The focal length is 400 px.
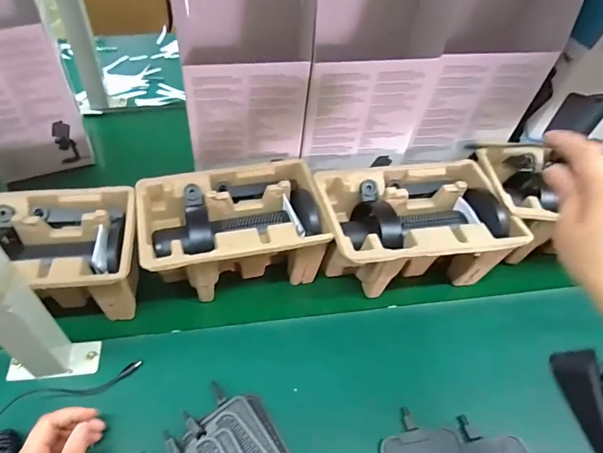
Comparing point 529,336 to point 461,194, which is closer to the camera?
point 529,336

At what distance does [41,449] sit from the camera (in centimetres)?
31.0

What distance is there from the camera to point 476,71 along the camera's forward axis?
53.8 cm

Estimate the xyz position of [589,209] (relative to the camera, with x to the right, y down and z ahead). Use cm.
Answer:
(19.4, -1.0, 30.4)

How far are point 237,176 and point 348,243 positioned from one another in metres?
0.179

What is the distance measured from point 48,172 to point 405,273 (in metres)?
0.597

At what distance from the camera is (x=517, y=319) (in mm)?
501

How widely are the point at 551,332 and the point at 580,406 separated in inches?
7.48

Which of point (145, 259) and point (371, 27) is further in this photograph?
point (371, 27)

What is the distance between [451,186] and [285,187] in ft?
0.700

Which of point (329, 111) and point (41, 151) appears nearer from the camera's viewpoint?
point (329, 111)

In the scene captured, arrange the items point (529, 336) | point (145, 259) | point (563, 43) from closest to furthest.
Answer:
1. point (145, 259)
2. point (529, 336)
3. point (563, 43)

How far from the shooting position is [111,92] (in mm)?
770

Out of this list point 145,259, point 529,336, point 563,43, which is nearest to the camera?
point 145,259

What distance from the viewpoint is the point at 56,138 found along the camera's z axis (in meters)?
0.586

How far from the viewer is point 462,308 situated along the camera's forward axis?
528mm

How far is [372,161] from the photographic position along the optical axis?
607 millimetres

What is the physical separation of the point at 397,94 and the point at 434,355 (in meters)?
0.323

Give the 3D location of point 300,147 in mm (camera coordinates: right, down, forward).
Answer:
(-5, -108, 562)

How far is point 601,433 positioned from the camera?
0.980 ft

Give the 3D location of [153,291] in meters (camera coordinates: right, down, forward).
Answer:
(-0.199, 0.087, 0.499)

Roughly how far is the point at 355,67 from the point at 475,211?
0.231m

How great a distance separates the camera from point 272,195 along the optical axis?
516 mm
